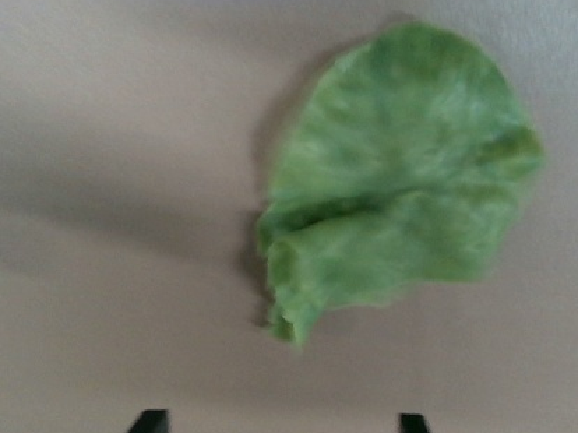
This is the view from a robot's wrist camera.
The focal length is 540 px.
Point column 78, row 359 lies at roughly 25.2 cm from the camera.
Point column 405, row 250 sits 23.7 cm from the camera.
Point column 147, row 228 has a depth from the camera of 22.5 cm.
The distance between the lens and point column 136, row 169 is 21.2 cm.
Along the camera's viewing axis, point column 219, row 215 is 22.6 cm out.
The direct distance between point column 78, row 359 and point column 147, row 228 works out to 7.8 cm.
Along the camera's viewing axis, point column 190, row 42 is 19.3 cm out.
